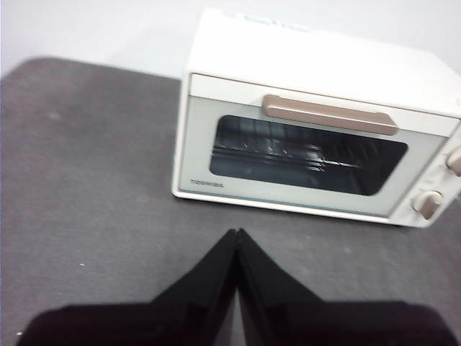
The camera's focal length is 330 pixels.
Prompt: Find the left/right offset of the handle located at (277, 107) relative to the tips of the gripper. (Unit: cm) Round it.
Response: 4 cm to the right

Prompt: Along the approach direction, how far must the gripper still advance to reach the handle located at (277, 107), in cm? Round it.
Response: 20 cm

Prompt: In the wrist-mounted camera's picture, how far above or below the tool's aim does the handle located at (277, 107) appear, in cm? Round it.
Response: 2 cm up

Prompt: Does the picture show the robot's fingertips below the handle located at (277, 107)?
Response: yes

